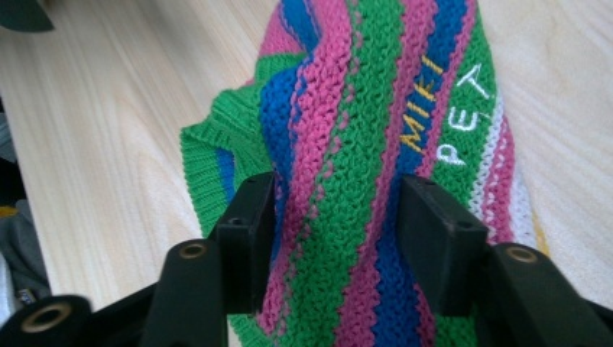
1. How far back from the lens is point x=489, y=93?
[A] 0.099 m
[B] 0.178 m
[A] 0.099 m
2. Please tell me the depth of point x=297, y=193 as seen from the camera.
[A] 0.086 m
[B] 0.040 m
[C] 0.189 m
[A] 0.086 m
3. Could you estimate how much farther point x=210, y=77 is from the camera than point x=483, y=247?
[A] 0.100 m
[B] 0.454 m
[C] 0.274 m
[D] 0.166 m
[A] 0.100 m
4. How far does the camera sit from point x=375, y=245?
[A] 0.189 m
[B] 0.089 m
[B] 0.089 m
5. What is the direct line distance between point x=489, y=93 and point x=22, y=281?
[A] 0.242 m
[B] 0.352 m
[B] 0.352 m
6. When you look at this picture and think about how far things are from the camera, which would you say is nearer, point x=503, y=73 or point x=22, y=281?
[A] point x=503, y=73
[B] point x=22, y=281
[A] point x=503, y=73
7. what's the real distance point x=503, y=73 to point x=483, y=247
[A] 0.096 m
[B] 0.185 m
[A] 0.096 m
